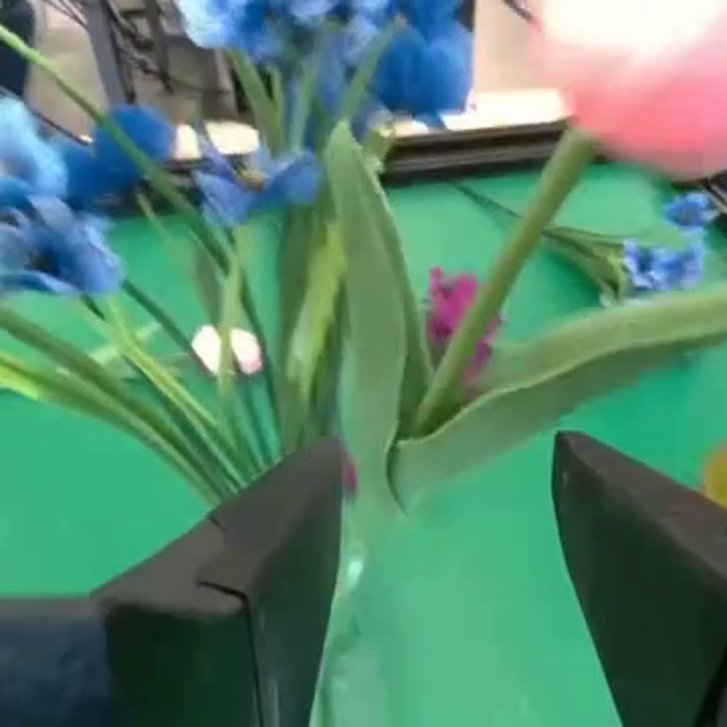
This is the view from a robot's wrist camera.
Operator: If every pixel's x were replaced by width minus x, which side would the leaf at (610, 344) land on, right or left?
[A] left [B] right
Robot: A
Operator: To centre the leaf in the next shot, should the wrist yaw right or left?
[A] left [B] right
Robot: B
